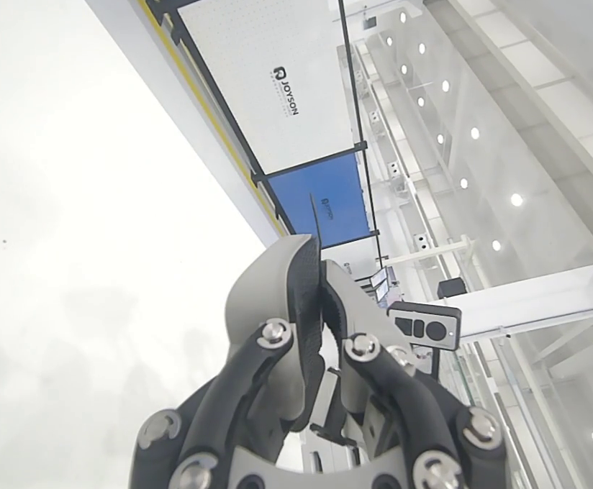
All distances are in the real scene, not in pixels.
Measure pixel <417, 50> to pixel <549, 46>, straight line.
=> Around 2.87 m.
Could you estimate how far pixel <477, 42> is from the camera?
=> Around 5.25 m.
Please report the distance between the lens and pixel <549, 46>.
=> Around 4.10 m.
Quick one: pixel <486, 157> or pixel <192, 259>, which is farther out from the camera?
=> Pixel <486, 157>.
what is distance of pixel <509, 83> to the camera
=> Around 4.83 m.
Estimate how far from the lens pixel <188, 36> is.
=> Around 2.02 m.
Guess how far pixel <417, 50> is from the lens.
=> Around 6.52 m.
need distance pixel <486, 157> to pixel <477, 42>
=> Around 1.90 m.
